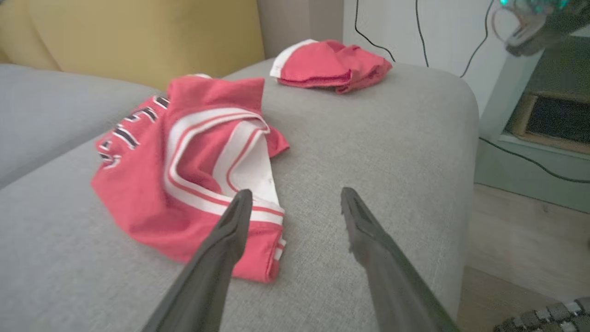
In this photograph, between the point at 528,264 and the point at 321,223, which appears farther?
the point at 528,264

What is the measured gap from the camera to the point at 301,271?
0.535 feet

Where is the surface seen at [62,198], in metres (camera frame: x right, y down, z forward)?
(-0.239, 0.024, 0.221)

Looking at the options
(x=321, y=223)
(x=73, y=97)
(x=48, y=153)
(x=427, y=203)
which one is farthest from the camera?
(x=73, y=97)

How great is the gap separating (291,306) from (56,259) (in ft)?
0.612

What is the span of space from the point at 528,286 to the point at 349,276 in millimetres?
564

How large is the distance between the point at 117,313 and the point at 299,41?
2.462 ft

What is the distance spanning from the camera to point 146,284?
0.151 m

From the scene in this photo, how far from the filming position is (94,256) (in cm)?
16.7

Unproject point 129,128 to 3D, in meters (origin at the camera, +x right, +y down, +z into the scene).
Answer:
(-0.144, -0.041, 0.192)

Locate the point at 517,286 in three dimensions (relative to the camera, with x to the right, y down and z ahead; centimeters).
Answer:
(47.0, 23.3, 44.9)

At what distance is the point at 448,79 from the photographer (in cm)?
42.8

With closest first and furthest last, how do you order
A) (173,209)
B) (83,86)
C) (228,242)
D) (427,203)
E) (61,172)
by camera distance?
(228,242), (173,209), (427,203), (61,172), (83,86)

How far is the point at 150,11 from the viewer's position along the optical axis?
19.57 inches

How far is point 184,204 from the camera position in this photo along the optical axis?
0.533 ft

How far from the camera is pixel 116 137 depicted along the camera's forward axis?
0.629 feet

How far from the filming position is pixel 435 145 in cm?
28.1

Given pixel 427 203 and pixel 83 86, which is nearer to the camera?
pixel 427 203

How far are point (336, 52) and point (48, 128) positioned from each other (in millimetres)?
592

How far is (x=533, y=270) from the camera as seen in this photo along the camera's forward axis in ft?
1.547

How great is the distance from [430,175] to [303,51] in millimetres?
274
